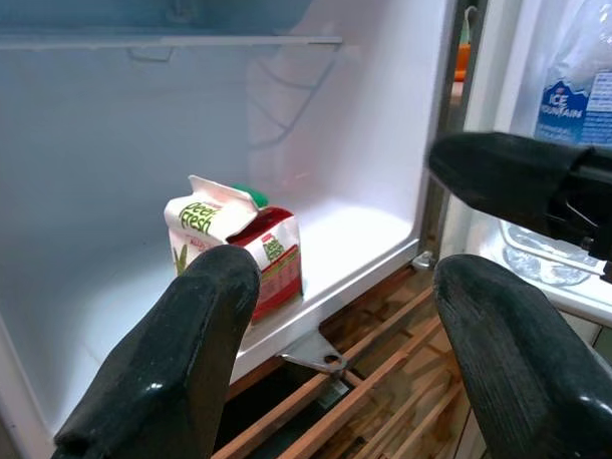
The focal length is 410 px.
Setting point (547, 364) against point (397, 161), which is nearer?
point (547, 364)

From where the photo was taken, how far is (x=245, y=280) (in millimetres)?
91

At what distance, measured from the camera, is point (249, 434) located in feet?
0.825

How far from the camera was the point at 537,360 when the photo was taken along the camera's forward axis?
61 mm

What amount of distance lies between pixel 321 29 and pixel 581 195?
1.151ft

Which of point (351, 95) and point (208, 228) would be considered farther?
point (351, 95)

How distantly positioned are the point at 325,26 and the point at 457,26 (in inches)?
5.21

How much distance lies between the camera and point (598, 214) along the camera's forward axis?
0.120 m

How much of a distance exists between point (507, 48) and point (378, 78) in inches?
5.23

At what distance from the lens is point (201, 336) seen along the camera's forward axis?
0.065m

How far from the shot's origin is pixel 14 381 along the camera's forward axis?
0.610 feet

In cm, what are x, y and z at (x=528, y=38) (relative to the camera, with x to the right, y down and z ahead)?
(14.0, -12.0, 25.2)

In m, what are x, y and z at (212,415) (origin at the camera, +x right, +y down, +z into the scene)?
(-0.017, 0.033, 0.073)

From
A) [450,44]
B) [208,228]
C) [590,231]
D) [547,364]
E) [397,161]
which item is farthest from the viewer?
[397,161]

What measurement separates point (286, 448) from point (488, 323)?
0.222 m

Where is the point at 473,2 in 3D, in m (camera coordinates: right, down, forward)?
(0.132, -0.179, 0.317)

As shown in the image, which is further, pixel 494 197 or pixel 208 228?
pixel 208 228

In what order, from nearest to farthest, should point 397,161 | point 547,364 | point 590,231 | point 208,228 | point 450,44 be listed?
point 547,364, point 590,231, point 208,228, point 450,44, point 397,161

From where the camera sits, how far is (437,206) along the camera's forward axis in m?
0.415

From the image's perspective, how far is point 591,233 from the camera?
0.122m

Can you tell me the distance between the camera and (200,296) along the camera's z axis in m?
0.073

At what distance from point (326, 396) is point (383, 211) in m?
0.214

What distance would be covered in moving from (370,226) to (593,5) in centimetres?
24.5
